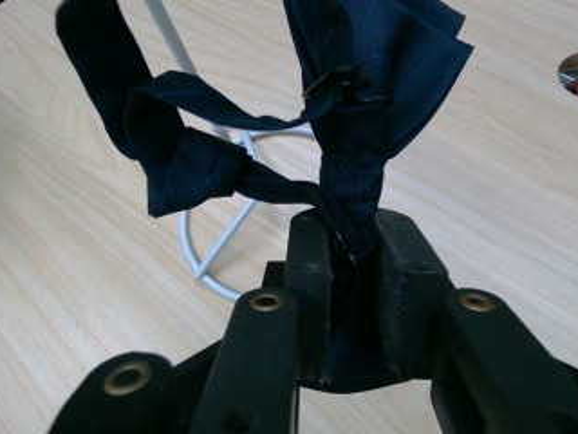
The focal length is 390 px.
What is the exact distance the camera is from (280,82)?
1.074 ft

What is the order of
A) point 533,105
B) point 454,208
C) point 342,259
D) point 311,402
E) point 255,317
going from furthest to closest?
1. point 533,105
2. point 454,208
3. point 311,402
4. point 342,259
5. point 255,317

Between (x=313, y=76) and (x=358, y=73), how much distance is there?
1.0 centimetres

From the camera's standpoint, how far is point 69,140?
34.5cm

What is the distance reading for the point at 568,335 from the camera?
20.6 centimetres

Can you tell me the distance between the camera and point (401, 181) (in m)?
0.266

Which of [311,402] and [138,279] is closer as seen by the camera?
[311,402]

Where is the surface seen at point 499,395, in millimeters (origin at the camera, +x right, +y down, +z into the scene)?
(28, 23, 50)

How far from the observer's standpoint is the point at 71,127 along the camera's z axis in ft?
1.154

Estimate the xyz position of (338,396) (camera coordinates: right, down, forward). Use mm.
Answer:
(28, 100, 217)

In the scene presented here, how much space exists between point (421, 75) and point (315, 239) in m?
0.044

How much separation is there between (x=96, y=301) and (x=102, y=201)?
0.259 feet

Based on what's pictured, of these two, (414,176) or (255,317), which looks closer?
(255,317)

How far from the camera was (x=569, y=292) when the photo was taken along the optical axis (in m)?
0.215

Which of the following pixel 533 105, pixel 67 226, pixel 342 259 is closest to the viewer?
pixel 342 259

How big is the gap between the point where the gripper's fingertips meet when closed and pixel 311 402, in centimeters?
14.3

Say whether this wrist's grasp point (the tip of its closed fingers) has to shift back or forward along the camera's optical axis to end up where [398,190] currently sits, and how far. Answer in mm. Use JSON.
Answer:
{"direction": "forward", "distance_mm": 152}

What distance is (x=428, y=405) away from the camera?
0.206 metres

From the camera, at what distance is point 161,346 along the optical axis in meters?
0.250

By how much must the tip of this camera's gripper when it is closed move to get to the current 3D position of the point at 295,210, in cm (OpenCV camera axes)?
(-1.1, -1.3, 16.0)

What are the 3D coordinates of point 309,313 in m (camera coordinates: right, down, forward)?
(0.004, 0.019, 0.077)

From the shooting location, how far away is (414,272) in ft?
0.243

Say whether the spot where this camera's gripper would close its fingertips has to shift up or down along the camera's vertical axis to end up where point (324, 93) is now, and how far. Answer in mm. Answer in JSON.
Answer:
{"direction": "up", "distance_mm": 36}

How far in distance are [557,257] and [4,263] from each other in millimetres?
381

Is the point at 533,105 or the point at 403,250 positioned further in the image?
the point at 533,105
